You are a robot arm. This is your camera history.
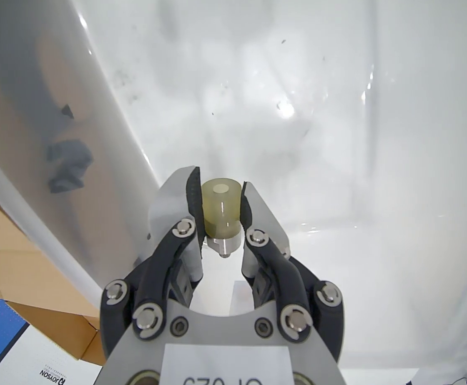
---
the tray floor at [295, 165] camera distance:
15.5 cm
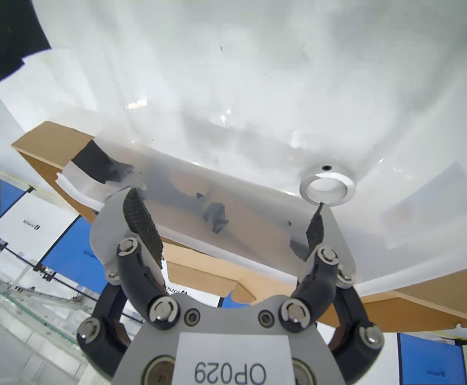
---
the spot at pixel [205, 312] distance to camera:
6.2 cm
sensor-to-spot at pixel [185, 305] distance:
6.3 cm
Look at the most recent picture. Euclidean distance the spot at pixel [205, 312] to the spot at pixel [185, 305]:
0.8 cm
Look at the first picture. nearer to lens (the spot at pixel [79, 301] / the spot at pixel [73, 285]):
the spot at pixel [73, 285]
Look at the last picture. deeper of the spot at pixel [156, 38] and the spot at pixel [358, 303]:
the spot at pixel [156, 38]
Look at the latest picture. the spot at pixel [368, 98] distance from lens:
11.5 cm
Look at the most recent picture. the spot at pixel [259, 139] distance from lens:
16.8 cm
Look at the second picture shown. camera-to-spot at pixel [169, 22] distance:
12.0 cm
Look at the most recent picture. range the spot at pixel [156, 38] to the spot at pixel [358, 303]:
21.6 cm
